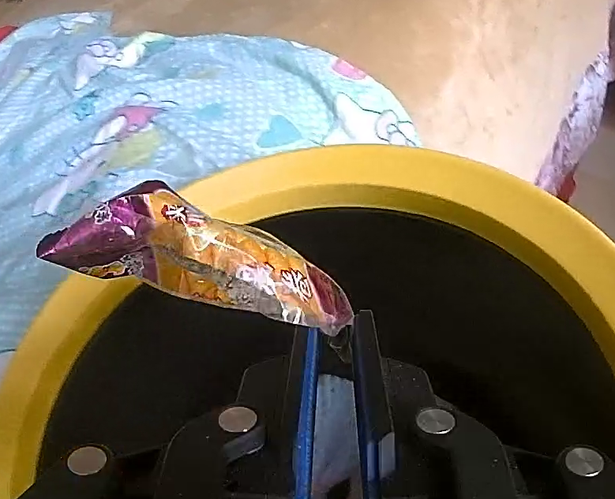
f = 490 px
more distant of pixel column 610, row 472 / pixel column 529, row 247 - Pixel column 529, row 247.
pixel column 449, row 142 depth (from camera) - 0.365 meters.
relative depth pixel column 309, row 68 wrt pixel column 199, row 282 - 0.212 meters.
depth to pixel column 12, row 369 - 0.192 meters.
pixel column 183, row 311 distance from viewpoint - 0.224 meters.
